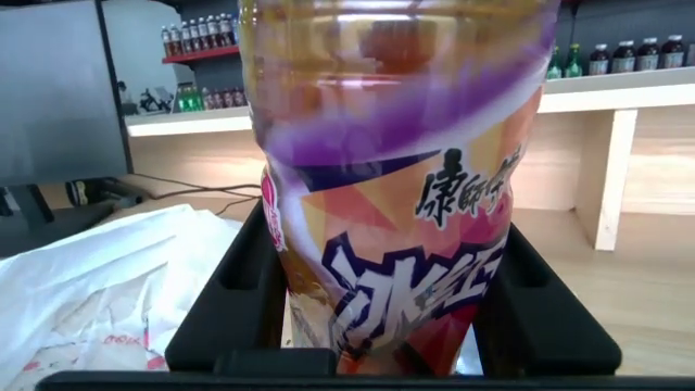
Operator: The spot at [644, 148] or the spot at [53, 71], which one's closer?
Robot: spot at [644, 148]
Operator: the depth at the spot at [224, 165], in cm? Leave out the unit.
Robot: 66.4
Operator: The bag at [98, 288] is how far from the camera, in cm? Leave out the unit.
Robot: 37.8
Operator: Pick the nearer of the spot at [67, 231] and the spot at [83, 243].
Robot: spot at [83, 243]
Operator: Guess how far the spot at [22, 265] is from the lens. I need it in cm. Leave out the unit.
Robot: 32.5
Operator: Give me the range from the camera to the spot at [123, 212]. I need it in cm. Leave out the unit.
Robot: 64.3
Operator: Judging from the image, how far is the spot at [22, 265] from the bag at [98, 288], in cm? Leave out the unit.
Robot: 7.3
